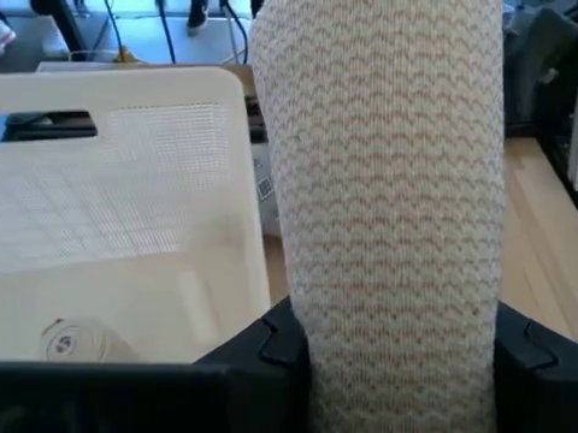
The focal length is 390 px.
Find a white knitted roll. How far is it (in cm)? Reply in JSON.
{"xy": [390, 181], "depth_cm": 6.4}
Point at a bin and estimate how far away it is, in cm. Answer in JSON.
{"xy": [101, 156], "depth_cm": 30.7}
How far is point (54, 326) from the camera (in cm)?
35.7
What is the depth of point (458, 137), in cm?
6.5
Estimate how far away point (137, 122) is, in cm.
28.9
